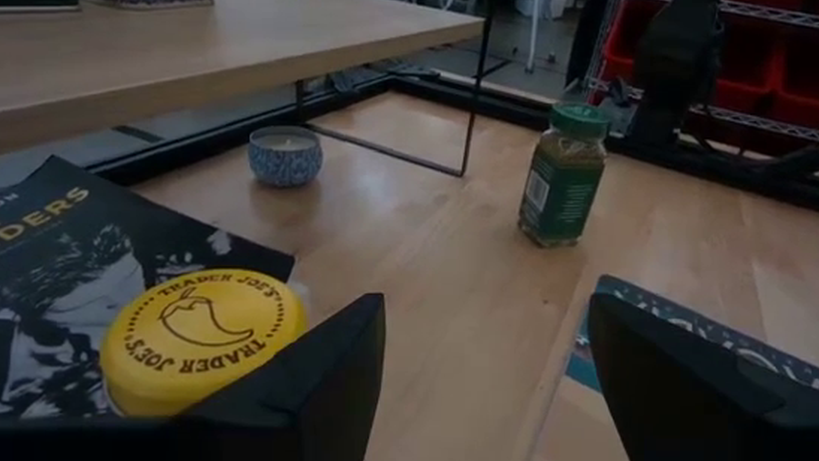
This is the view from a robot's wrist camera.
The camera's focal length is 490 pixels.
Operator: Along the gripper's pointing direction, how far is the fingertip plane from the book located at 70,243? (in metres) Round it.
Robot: Around 0.15 metres to go.
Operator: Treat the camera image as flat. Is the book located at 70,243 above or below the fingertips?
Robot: In the camera image, the book located at 70,243 is above the fingertips.
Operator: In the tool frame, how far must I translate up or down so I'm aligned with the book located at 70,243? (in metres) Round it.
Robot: Move the gripper 0.04 metres down.
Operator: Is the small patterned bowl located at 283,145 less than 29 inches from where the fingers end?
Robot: Yes.
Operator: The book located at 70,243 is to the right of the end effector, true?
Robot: No.
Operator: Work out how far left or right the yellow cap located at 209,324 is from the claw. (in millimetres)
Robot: Something like 68 millimetres to the left.
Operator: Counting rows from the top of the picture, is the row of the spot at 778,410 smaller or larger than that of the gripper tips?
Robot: The row number is larger for the spot at 778,410.
